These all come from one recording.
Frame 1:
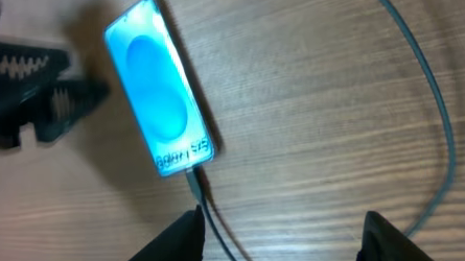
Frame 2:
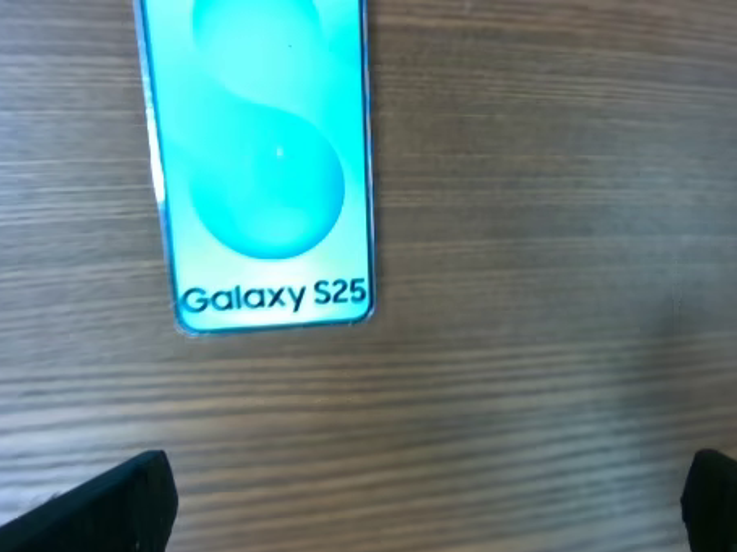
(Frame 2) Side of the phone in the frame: left.
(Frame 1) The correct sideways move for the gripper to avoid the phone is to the right.
